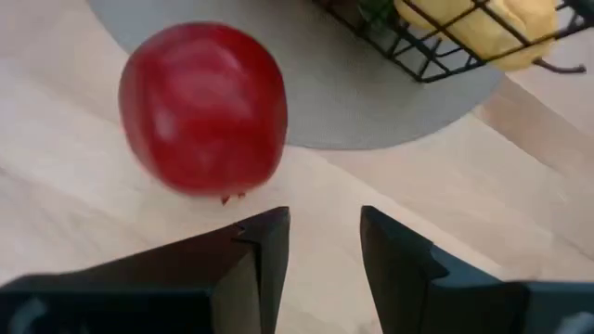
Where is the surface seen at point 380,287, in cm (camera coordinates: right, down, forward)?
(2.4, 3.4, 8.5)

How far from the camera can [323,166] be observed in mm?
205

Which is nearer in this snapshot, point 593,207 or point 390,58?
point 390,58

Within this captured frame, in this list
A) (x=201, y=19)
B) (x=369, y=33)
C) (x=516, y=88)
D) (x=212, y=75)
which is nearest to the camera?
(x=212, y=75)

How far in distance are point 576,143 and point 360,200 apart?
20.6 cm

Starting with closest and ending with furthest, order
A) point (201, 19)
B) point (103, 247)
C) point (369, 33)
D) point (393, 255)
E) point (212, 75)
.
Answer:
point (393, 255), point (212, 75), point (103, 247), point (201, 19), point (369, 33)

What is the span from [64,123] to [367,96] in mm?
191

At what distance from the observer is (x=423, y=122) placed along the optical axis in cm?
22.5

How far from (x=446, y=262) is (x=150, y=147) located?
10.9cm

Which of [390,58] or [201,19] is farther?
[390,58]

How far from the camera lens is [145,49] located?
0.120 m

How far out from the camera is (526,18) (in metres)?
0.129

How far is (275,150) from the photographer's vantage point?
13.9cm

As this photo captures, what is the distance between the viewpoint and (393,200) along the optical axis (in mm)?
213

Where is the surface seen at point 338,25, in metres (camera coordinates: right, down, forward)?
(0.030, -0.101, 0.215)

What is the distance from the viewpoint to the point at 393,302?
2.96 inches

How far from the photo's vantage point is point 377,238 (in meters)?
0.088

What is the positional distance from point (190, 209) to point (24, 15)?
0.478ft

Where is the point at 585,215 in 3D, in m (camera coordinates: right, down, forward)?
(0.242, 0.041, 0.250)

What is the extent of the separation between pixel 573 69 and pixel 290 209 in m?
0.278

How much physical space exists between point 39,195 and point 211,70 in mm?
133

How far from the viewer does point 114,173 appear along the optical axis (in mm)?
175

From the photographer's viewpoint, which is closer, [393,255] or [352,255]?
[393,255]
